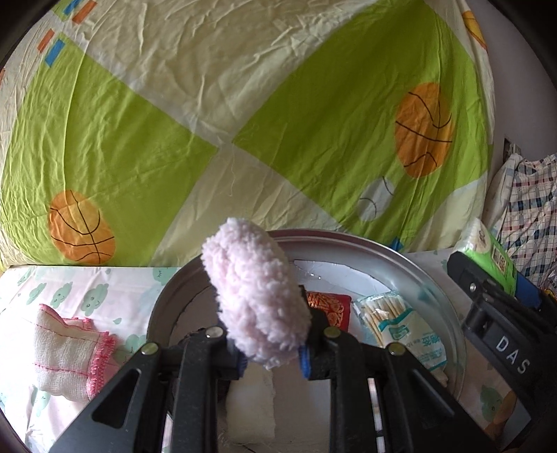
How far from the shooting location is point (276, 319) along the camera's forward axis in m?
0.065

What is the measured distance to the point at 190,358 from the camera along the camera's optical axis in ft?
0.196

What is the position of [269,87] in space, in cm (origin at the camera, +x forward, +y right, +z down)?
(19.4, -0.9, -14.9)

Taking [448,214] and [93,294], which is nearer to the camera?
[93,294]

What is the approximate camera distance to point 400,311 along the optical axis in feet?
0.532

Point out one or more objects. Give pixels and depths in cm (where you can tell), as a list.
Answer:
- gauze cloth [66,352]
- red pouch [330,307]: 18.6 cm
- round metal tin [412,265]: 20.0 cm
- bedsheet [87,293]

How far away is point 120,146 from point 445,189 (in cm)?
49.7

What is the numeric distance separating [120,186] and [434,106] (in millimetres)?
455

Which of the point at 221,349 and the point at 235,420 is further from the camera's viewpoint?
the point at 235,420

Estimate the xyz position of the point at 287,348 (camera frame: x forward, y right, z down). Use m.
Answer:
(0.065, 0.003, 0.042)

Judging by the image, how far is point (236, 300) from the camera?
70 millimetres

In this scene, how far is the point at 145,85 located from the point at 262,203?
0.211m

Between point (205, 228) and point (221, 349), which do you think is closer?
point (221, 349)

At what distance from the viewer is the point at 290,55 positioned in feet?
0.577

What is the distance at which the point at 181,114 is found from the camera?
189 mm

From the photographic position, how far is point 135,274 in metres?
0.268

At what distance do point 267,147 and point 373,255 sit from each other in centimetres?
18.5

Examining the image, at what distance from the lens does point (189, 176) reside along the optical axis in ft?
0.761
